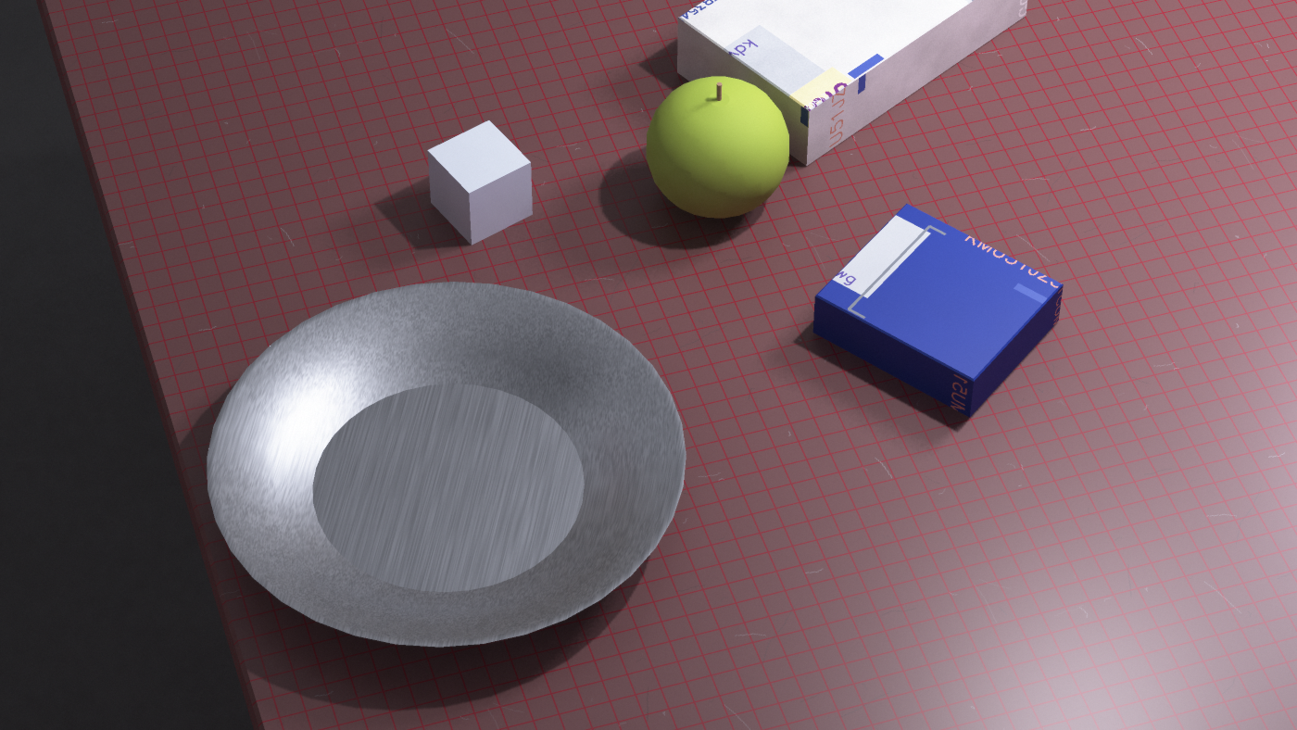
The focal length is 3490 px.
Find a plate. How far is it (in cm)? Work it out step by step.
Position in the image: (446, 464)
Edge pixels: (208, 481), (685, 447)
Span in pixels = √((685 − 208)² + (481 − 447)²) = 478 px
Real span ≈ 21.7 cm
Depth = focal length × real span ÷ span in pixels = 3490 × 21.7 ÷ 478 = 158.4 cm
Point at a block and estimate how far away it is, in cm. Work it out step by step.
Position in the image: (480, 182)
Edge pixels: (457, 136), (503, 228)
Span in pixels = √((503 − 457)² + (228 − 136)²) = 103 px
Real span ≈ 5.0 cm
Depth = focal length × real span ÷ span in pixels = 3490 × 5.0 ÷ 103 = 169.4 cm
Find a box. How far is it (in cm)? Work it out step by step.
Position in the image: (938, 309)
Edge pixels: (849, 260), (1026, 356)
Span in pixels = √((1026 − 849)² + (356 − 260)²) = 201 px
Real span ≈ 9.6 cm
Depth = focal length × real span ÷ span in pixels = 3490 × 9.6 ÷ 201 = 166.7 cm
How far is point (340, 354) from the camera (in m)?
1.647
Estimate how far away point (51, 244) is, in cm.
263.9
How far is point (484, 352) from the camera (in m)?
1.656
